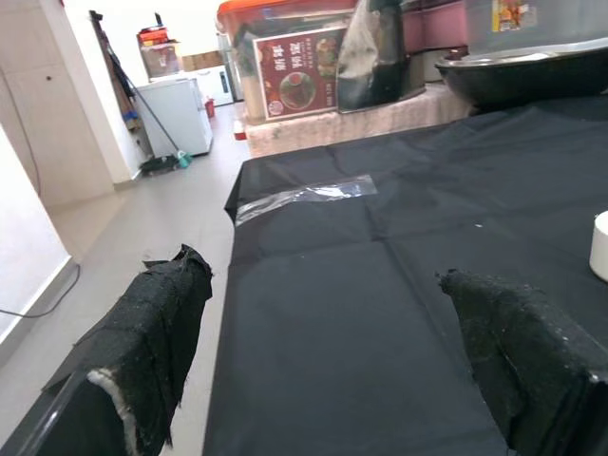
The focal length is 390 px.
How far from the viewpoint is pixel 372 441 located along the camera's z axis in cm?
18.2

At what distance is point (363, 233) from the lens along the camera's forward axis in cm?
36.6

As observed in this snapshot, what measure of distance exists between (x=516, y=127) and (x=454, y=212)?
0.989 feet

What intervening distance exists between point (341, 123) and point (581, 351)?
3.080 ft

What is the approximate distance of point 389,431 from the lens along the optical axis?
185 millimetres

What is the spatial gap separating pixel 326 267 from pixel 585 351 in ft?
0.866

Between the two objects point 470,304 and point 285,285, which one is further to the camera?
point 285,285

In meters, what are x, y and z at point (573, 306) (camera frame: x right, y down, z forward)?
(0.163, 0.049, 0.239)

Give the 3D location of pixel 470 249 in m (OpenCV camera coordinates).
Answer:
(0.129, 0.018, 0.312)

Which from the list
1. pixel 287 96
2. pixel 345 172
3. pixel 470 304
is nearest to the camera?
pixel 470 304

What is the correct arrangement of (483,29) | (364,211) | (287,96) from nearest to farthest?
(364,211) < (483,29) < (287,96)

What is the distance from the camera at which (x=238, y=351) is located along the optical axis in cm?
25.1

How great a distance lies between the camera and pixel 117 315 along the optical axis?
0.070 metres

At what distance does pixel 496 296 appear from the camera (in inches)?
3.18

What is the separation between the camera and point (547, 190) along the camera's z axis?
383 mm

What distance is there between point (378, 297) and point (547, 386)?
0.702ft

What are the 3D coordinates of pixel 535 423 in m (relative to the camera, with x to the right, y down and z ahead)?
(0.040, 0.035, 0.068)

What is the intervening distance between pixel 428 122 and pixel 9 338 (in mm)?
1601

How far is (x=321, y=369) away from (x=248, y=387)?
4.3cm

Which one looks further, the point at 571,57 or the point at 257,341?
the point at 571,57

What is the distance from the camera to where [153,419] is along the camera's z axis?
70 millimetres

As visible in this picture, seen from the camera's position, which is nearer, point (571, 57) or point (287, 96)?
point (571, 57)

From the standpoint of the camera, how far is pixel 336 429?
0.191 meters
